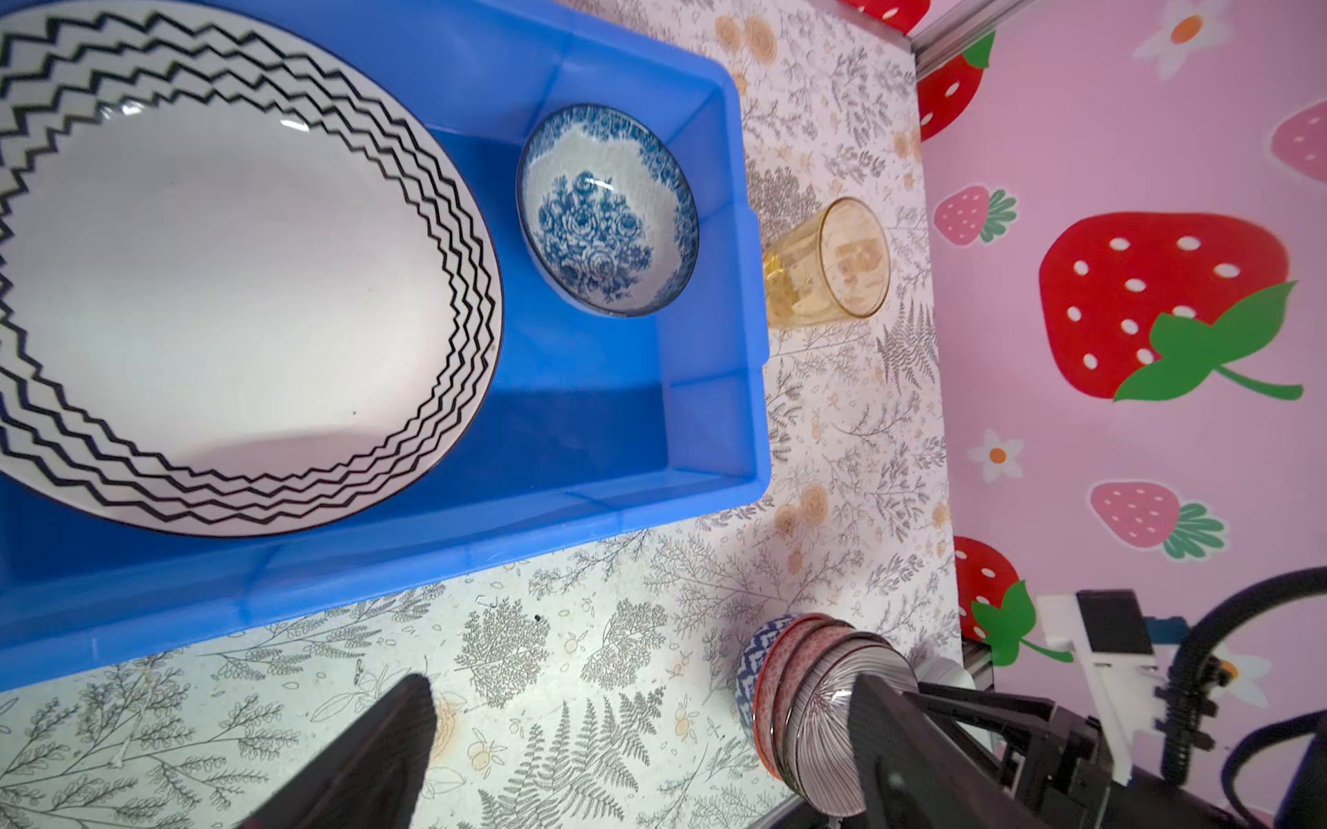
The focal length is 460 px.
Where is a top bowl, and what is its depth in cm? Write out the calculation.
Position in the image: (605, 205)
Edge pixels: (526, 237), (687, 184)
Size in pixels = √((687 - 526)² + (237 - 184)²) = 169 px
Physical size ≈ 10.8 cm
Distance from the camera = focal length × physical size / size in pixels = 460 × 10.8 / 169 = 29.4 cm
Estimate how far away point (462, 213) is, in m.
0.246
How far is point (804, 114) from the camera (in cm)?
45.4
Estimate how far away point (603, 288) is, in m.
0.311
